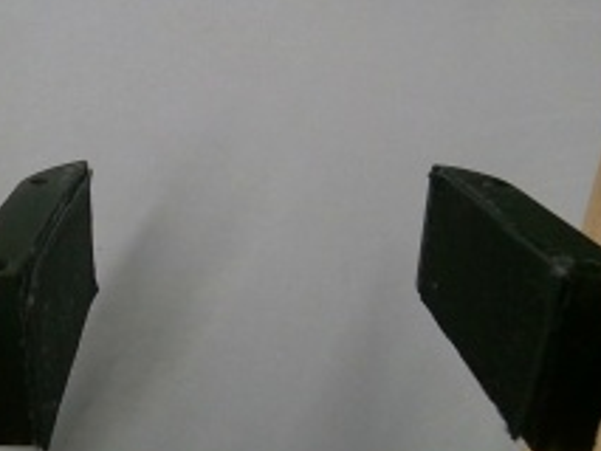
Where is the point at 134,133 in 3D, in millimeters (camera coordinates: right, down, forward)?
(-43, -24, 152)

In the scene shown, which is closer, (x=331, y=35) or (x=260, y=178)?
(x=260, y=178)

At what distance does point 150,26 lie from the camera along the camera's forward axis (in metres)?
0.163

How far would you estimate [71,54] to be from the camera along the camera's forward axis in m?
0.152

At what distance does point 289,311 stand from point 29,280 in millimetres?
91

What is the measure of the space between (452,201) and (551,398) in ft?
0.107

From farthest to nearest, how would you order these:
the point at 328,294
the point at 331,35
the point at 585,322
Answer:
1. the point at 331,35
2. the point at 328,294
3. the point at 585,322

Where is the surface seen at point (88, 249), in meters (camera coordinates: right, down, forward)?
(-0.035, 0.004, 0.098)

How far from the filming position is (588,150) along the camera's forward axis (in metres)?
0.204

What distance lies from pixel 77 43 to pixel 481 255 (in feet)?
0.381

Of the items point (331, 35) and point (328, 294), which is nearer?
point (328, 294)

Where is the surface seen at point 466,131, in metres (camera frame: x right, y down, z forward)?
(0.048, -0.028, 0.190)

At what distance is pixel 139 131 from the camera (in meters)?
0.153

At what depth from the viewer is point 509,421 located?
0.088m

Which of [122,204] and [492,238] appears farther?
[122,204]

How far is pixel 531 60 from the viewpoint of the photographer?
20.8cm

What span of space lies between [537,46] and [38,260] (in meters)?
0.187

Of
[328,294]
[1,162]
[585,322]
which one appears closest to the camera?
[585,322]

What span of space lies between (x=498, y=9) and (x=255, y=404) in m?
0.150

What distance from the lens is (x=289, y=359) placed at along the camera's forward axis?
0.490 ft

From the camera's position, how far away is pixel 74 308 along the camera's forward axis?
0.089m

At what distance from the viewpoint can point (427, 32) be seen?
0.197 metres

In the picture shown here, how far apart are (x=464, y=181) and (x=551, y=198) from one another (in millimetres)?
103
